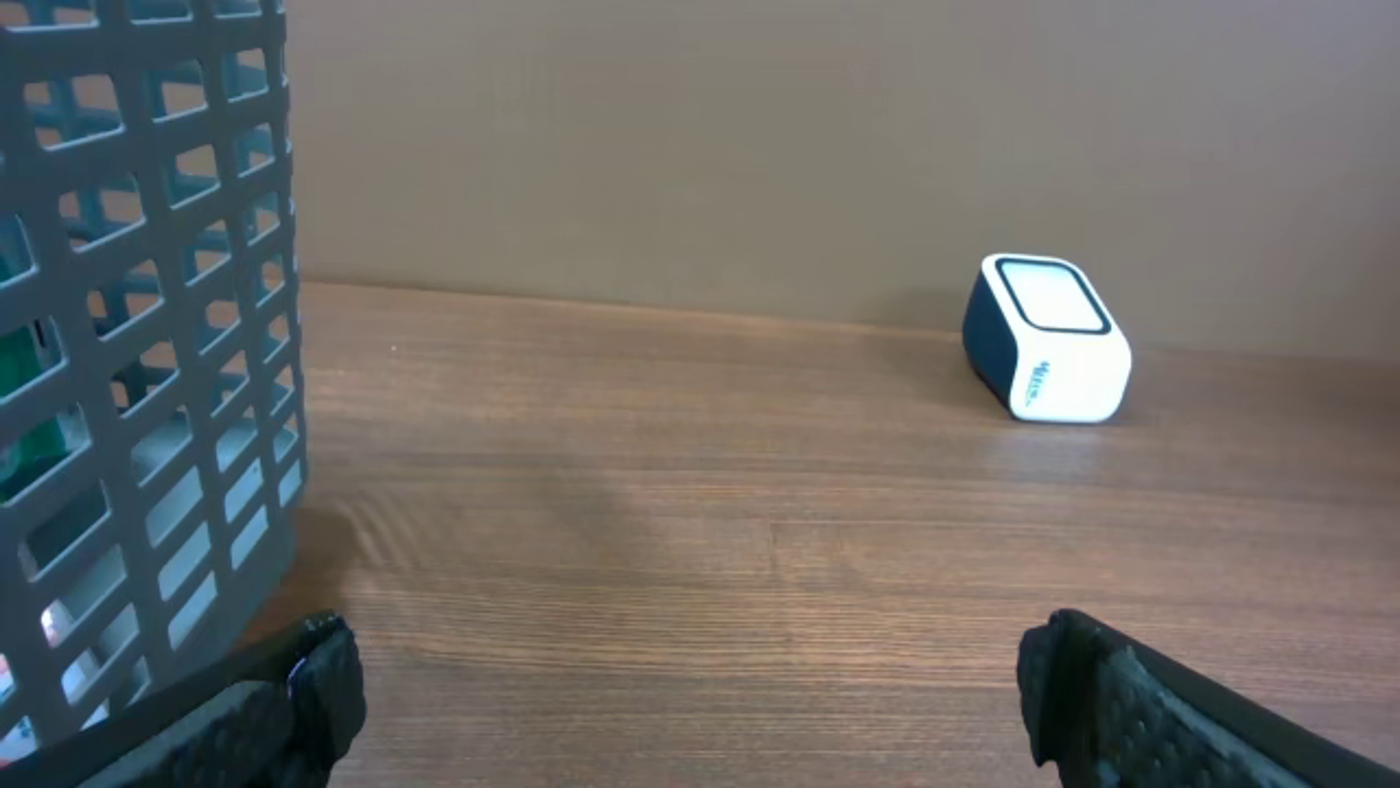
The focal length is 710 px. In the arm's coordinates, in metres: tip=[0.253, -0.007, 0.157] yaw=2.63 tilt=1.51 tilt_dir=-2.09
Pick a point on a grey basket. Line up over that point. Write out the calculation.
Grey basket: at (147, 217)
Spot straight below the gripper: below the picture
Offset right in the picture ~ -0.151 m
Offset up in the picture ~ 0.119 m
Picture right, in the arm's axes = (cos(yaw), sin(yaw)) = (cos(2.63), sin(2.63)) = (-0.872, 0.490)
Picture up, in the arm's axes = (-sin(yaw), cos(yaw)) = (-0.490, -0.872)
Move = offset right * picture right + offset up * picture up = -0.151 * (-0.872, 0.490) + 0.119 * (-0.490, -0.872) = (0.073, -0.178) m
New position = tip + move = (0.253, -0.007) + (0.073, -0.178) = (0.326, -0.185) m
Length of the move = sqrt(0.073**2 + (-0.178)**2) = 0.192 m
Lined up before the move (within 0.02 m)? 0.192 >= 0.02, so no
